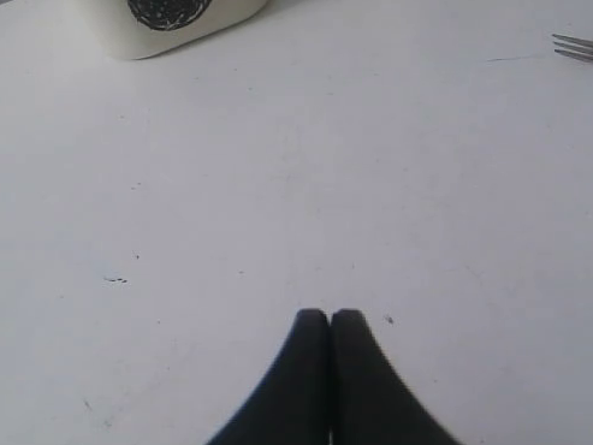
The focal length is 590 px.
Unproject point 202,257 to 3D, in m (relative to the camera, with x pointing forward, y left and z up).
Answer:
(0.320, 0.050, -0.019)

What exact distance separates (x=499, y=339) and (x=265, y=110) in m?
0.223

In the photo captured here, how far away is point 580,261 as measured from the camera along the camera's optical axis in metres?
0.263

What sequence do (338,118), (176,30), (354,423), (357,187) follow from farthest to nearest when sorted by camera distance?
(176,30), (338,118), (357,187), (354,423)

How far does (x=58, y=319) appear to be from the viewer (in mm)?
316

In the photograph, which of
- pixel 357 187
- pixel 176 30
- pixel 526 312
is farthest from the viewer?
pixel 176 30

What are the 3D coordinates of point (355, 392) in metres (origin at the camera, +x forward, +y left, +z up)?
(0.086, -0.008, -0.024)

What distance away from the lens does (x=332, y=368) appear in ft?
0.304

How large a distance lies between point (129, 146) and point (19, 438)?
19.9cm

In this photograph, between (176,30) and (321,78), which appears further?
(176,30)

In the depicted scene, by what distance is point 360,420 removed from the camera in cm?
7.9

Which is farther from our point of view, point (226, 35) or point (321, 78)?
point (226, 35)

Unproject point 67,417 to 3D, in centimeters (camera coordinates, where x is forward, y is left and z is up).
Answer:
(27.5, 10.1, -8.7)

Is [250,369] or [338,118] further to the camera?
[338,118]

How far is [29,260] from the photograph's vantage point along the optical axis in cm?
35.2

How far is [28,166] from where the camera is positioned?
0.419 metres

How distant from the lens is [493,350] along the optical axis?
245 mm

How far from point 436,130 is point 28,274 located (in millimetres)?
247

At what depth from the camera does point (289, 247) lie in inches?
12.21

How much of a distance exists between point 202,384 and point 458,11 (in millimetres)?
317

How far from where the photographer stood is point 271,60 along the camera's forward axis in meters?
0.439

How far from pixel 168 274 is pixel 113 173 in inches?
4.22

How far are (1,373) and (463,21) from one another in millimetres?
359
